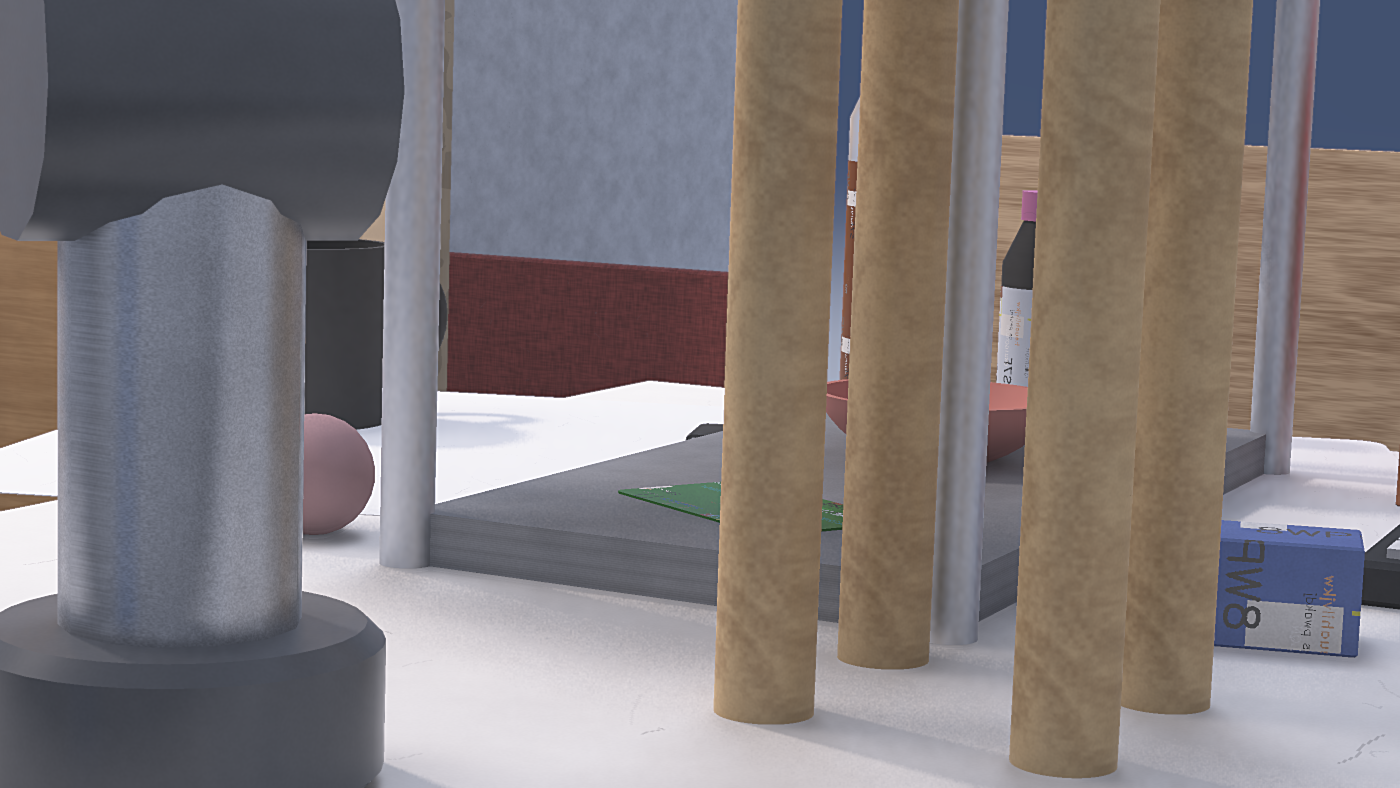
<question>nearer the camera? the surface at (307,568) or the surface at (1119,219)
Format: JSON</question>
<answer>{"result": "surface at (1119,219)"}</answer>
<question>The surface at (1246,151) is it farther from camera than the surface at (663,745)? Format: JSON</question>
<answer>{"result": true}</answer>
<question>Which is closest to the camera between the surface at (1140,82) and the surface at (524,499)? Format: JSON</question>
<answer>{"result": "surface at (1140,82)"}</answer>
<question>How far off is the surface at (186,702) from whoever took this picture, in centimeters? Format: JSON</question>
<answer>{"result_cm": 48.4}</answer>
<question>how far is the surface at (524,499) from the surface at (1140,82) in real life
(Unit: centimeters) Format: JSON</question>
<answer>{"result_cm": 31.6}</answer>
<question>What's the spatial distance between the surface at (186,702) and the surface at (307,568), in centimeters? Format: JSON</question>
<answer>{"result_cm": 27.3}</answer>
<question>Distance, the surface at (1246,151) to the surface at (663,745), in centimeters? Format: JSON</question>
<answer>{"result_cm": 96.7}</answer>
